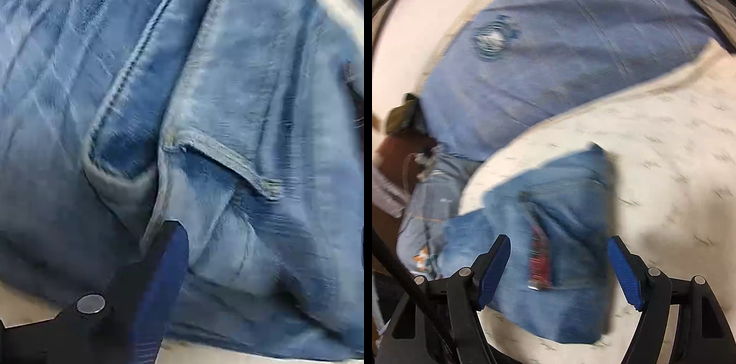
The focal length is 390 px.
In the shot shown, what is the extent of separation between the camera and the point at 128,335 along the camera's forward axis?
7.5 cm

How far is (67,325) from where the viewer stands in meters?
0.074

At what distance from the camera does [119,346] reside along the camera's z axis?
73 millimetres

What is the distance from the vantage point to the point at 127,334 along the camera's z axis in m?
0.075
